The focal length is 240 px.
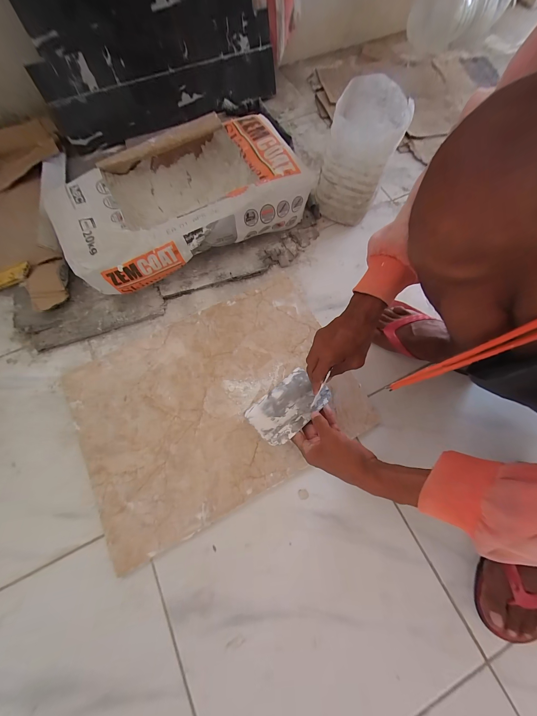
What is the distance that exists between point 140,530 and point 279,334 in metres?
0.413

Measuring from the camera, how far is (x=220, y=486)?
0.417 metres

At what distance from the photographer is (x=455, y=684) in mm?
342

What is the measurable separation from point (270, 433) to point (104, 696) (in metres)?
0.421

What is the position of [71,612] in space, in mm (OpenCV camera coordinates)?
(-298, 385, 370)

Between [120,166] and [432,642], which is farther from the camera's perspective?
[120,166]

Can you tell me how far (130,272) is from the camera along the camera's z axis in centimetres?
44.5

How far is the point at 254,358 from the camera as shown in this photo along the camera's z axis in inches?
19.11

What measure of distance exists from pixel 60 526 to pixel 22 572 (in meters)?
0.076

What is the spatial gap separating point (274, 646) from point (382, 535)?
22.8 centimetres

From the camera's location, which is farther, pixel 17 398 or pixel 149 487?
pixel 17 398

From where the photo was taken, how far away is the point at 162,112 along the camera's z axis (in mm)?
643

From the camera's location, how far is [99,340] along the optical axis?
50.4 centimetres

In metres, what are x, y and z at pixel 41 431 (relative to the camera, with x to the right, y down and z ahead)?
(-0.419, 0.135, 0.452)

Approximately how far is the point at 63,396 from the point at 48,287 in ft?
0.765

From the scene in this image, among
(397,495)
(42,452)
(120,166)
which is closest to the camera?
(397,495)

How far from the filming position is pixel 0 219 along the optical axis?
572 millimetres

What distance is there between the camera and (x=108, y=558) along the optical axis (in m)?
0.388

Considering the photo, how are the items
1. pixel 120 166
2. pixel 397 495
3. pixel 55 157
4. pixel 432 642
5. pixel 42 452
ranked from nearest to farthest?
pixel 397 495 → pixel 432 642 → pixel 42 452 → pixel 120 166 → pixel 55 157

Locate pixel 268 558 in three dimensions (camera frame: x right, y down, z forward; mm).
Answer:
(1, 320, 392)

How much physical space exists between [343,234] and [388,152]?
16.6 centimetres

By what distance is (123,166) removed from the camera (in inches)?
20.25

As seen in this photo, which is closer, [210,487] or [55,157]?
[210,487]
